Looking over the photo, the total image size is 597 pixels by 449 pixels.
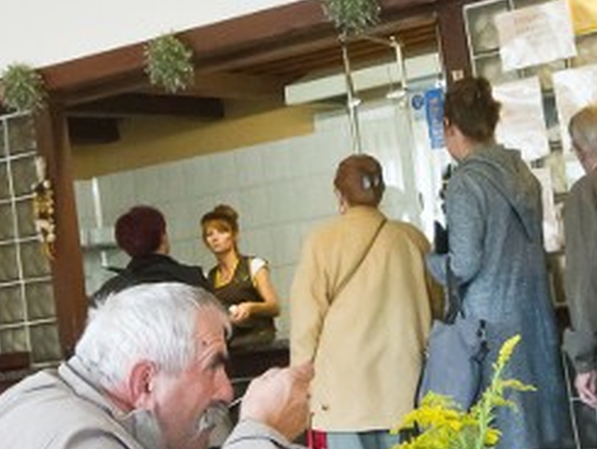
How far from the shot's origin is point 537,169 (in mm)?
5621

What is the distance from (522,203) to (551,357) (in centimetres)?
56

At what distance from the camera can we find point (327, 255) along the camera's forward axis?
16.9 ft

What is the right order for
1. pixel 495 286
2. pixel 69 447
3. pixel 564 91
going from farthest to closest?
pixel 564 91, pixel 495 286, pixel 69 447

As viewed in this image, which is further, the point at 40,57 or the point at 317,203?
the point at 317,203

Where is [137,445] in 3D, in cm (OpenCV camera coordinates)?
(-24, 33, 211)

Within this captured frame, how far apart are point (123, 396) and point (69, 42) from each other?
5.01 meters

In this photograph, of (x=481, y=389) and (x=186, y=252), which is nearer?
(x=481, y=389)

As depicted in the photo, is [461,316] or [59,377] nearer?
[59,377]

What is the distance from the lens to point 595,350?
177 inches

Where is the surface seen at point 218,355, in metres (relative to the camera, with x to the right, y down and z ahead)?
(-0.13, 0.22, 2.30)

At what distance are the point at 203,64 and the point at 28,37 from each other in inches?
39.8

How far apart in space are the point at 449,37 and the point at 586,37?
616 millimetres

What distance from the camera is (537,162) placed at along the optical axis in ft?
18.4

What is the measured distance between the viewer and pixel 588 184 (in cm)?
452

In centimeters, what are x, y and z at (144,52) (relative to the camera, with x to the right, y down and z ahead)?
(-71, -81, 671)

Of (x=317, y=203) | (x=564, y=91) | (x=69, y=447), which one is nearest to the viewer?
(x=69, y=447)

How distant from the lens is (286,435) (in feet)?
7.31

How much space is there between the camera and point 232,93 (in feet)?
30.9

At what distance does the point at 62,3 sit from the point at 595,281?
360 cm

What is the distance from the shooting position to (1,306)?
297 inches

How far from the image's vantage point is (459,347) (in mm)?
4748

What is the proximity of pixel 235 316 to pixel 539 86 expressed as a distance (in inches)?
88.6
